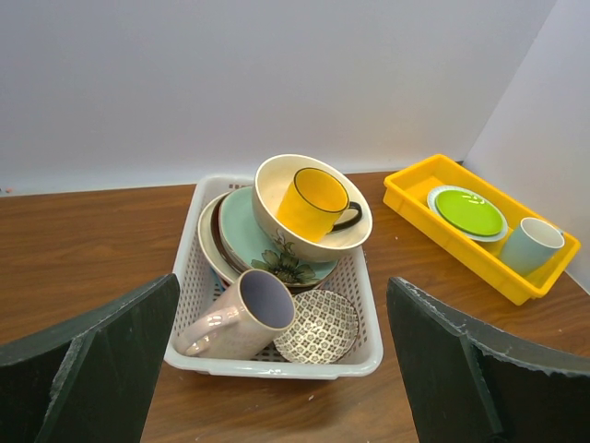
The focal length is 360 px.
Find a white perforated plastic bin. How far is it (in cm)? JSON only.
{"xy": [348, 281], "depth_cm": 53.6}
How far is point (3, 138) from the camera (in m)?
0.602
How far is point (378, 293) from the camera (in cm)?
63.4
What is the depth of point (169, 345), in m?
0.390
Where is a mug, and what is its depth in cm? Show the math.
Location: (251, 328)
Endpoints: (215, 302), (260, 349)
Size in pixels = √((260 - 215)² + (349 - 302)²) = 65 px
Actual size ≈ 7.8 cm
Distance from the camera = focal length · actual size / size in pixels = 360 · 7.8 / 65 = 43.2 cm
